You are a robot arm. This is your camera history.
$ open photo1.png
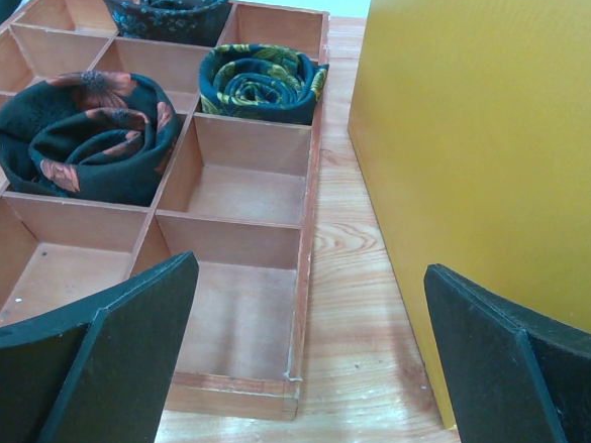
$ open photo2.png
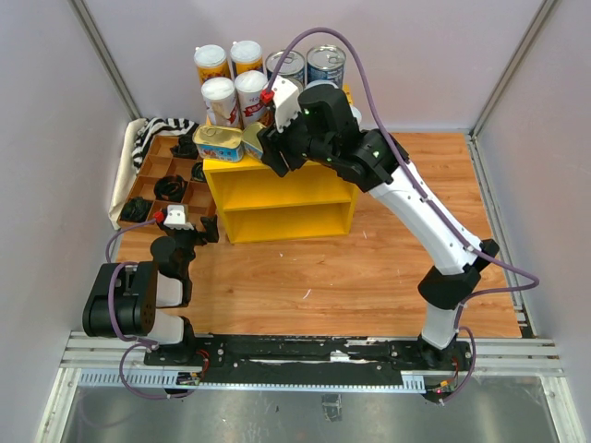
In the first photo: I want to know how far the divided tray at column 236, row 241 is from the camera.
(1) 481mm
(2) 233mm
(2)
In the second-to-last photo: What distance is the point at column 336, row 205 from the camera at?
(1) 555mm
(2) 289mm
(2)
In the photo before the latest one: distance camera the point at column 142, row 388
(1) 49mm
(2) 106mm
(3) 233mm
(2)
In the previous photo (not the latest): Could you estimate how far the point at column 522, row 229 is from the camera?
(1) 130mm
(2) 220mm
(1)
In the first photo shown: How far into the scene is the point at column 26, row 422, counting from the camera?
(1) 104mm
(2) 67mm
(2)
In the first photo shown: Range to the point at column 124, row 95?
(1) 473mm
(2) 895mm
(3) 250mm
(3)
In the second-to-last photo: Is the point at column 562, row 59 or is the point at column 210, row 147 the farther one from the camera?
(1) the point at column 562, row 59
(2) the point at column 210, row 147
(2)
